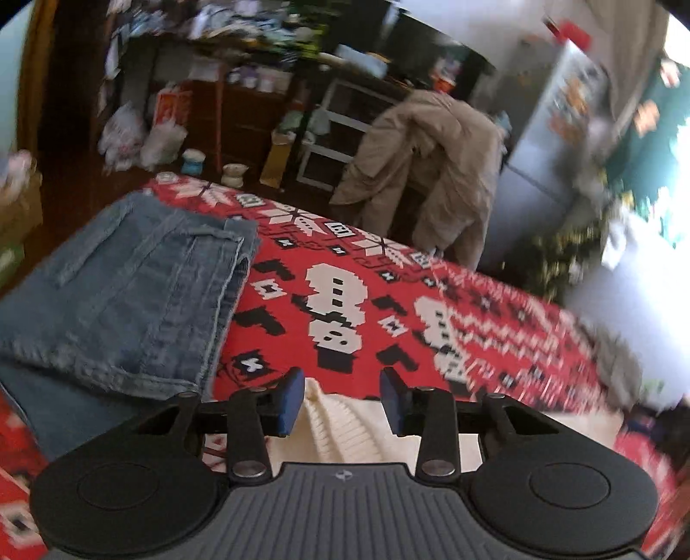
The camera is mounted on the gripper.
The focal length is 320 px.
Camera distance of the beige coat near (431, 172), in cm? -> 101.7 cm.
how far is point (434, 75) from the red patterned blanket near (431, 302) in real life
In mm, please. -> 1680 mm.
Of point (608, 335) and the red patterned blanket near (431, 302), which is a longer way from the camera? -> Point (608, 335).
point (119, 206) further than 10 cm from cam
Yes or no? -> Yes.
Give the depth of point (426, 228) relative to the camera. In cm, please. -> 111.3 cm.
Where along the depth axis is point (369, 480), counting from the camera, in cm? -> 5.7 cm.
